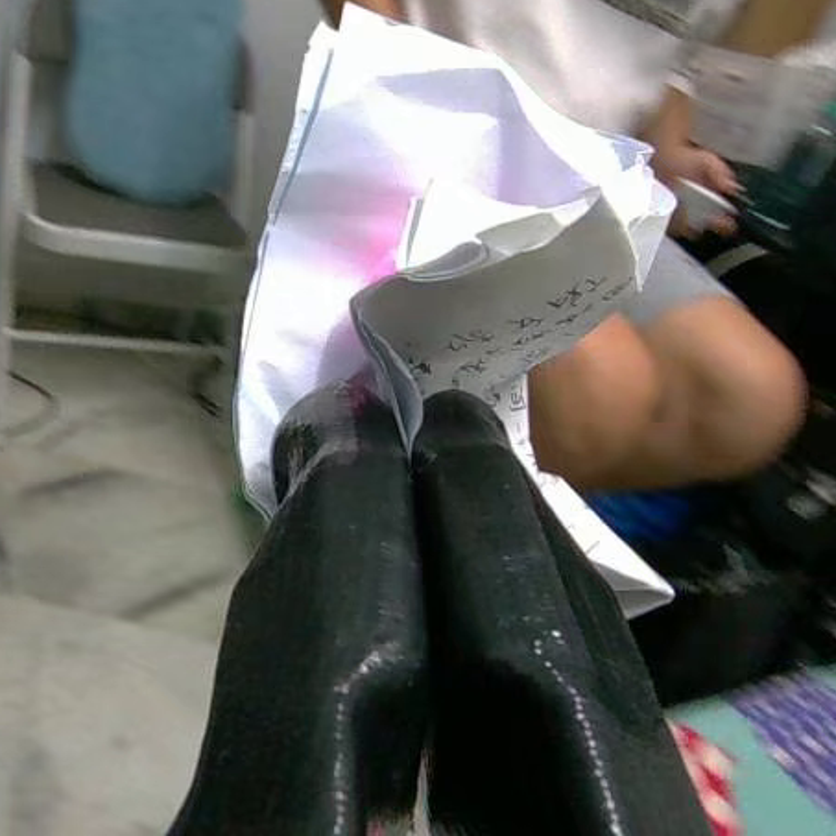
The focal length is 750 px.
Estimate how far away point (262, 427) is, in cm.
10.9
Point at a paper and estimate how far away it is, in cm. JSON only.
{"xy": [454, 154], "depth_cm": 10.7}
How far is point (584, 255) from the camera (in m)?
0.096
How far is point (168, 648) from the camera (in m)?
0.988
